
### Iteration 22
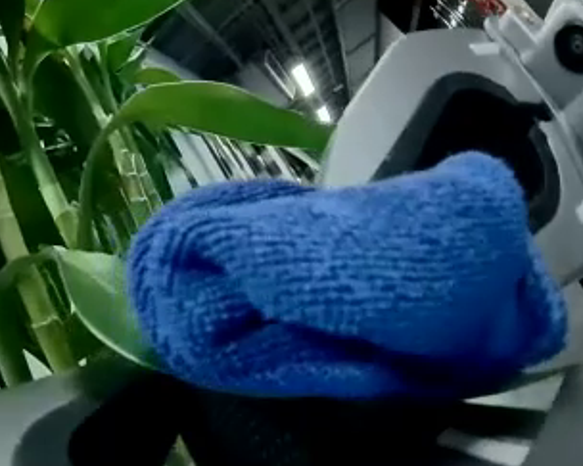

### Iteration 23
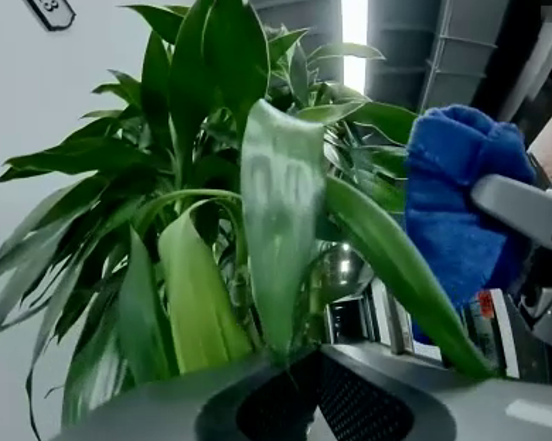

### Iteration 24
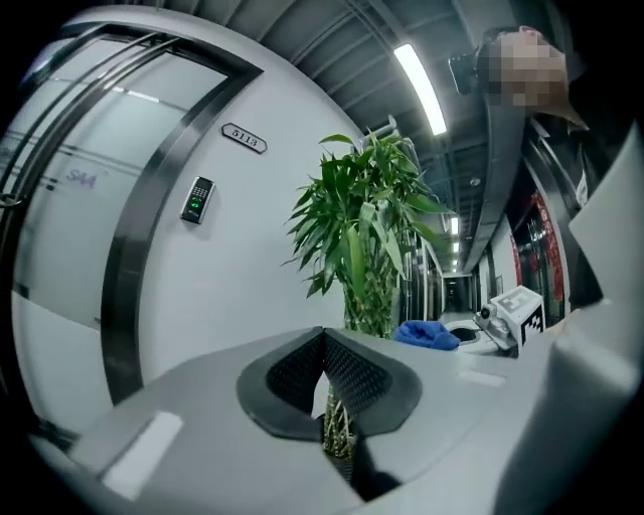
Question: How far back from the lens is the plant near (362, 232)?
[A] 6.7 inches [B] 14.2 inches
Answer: B

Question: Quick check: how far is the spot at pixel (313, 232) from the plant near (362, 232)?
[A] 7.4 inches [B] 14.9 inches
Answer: A

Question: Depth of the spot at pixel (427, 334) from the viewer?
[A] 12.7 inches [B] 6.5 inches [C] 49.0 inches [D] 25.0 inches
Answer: B

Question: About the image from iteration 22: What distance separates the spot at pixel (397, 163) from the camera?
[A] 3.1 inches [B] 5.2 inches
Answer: A

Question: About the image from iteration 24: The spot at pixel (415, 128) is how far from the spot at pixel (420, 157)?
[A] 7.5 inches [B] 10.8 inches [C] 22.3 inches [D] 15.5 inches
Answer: C

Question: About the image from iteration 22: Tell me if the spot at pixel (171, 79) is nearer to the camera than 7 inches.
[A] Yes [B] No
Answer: B

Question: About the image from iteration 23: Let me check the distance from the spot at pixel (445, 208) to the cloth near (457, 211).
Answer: 0.3 inches

